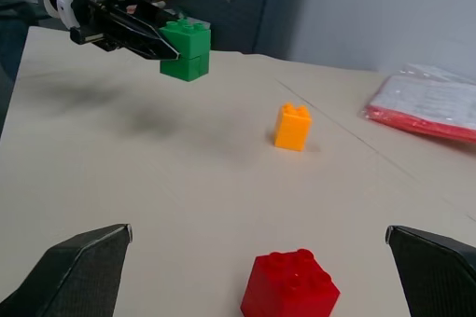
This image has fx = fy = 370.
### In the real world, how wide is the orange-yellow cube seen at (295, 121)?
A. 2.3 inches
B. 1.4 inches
B

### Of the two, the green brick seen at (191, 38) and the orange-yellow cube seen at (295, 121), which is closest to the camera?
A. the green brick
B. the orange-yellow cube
A

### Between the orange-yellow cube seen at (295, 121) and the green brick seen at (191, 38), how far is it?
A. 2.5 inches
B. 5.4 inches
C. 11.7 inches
B

